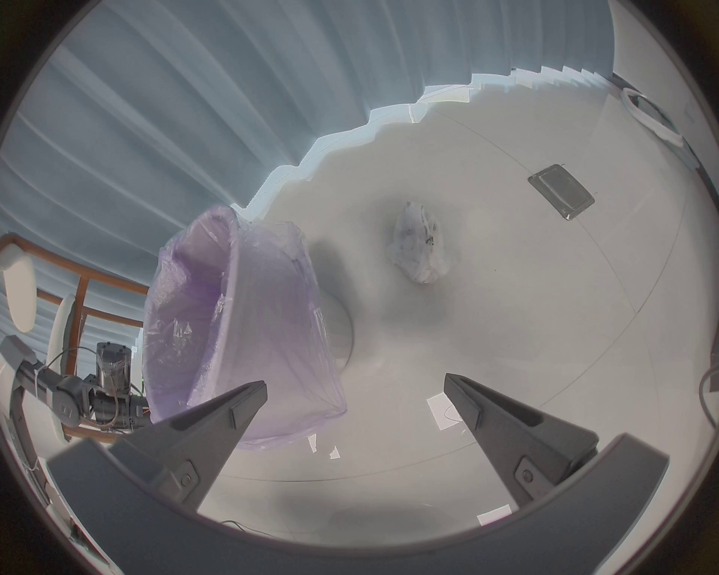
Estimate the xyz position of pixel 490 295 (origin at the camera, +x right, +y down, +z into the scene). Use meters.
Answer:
(0.200, 0.012, 0.260)

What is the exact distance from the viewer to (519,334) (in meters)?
0.227

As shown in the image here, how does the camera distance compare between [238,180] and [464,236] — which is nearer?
[464,236]

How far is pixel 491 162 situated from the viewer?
1.041 ft

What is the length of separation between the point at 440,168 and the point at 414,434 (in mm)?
500

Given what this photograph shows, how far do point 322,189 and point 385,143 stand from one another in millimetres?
214

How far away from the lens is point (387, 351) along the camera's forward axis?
0.966 ft

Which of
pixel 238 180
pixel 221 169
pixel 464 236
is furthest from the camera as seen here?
pixel 238 180

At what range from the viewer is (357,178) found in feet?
1.440

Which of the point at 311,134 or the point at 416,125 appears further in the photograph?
the point at 311,134

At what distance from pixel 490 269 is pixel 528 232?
0.346 feet

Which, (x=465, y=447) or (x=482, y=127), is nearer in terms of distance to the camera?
(x=465, y=447)

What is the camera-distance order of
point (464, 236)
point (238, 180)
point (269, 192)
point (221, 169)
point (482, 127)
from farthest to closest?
1. point (269, 192)
2. point (238, 180)
3. point (221, 169)
4. point (482, 127)
5. point (464, 236)

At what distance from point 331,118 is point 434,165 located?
34.6cm

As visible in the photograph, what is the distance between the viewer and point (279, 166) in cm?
55.3

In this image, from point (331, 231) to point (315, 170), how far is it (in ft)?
0.845

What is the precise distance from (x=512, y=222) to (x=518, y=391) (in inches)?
10.76

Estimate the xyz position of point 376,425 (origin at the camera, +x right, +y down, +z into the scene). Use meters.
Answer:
(0.028, 0.215, 0.263)

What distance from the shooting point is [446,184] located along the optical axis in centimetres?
34.2

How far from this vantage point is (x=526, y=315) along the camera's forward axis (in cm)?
23.0

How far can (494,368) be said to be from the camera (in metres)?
0.228

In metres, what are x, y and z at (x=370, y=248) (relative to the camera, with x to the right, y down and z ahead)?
(0.022, -0.073, 0.362)

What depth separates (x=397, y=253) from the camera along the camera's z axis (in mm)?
303
